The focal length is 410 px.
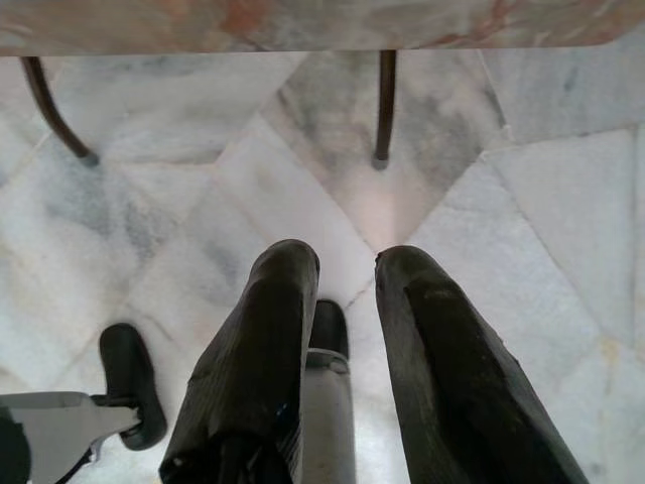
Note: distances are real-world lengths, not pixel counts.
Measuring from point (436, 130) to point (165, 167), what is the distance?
0.447 meters

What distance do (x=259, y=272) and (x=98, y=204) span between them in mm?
685

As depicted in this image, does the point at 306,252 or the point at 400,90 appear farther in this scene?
the point at 400,90

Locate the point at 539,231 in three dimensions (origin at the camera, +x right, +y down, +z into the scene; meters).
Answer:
(0.353, -0.007, 0.647)

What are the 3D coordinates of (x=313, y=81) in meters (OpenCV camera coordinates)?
(-0.008, -0.253, 0.667)

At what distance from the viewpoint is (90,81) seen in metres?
0.680

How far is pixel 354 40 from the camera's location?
1.278 ft

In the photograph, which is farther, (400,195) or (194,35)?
(400,195)

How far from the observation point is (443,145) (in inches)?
25.83

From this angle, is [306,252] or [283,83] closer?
[306,252]

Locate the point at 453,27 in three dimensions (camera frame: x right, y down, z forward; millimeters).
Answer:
(122, -190, 369)

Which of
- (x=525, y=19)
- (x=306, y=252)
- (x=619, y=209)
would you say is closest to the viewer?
(x=306, y=252)

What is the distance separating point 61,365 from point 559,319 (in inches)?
31.69

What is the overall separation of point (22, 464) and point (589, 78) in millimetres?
874

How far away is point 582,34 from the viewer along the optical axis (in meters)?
0.382

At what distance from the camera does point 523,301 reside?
2.116ft

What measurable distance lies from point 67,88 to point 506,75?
2.383 feet

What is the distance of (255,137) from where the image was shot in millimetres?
667

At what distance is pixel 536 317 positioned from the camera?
644 millimetres

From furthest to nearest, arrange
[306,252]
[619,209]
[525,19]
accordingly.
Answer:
[619,209] > [525,19] > [306,252]

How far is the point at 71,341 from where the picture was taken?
66.0 cm

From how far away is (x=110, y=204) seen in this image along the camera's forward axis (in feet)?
2.195

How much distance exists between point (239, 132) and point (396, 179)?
0.268 metres
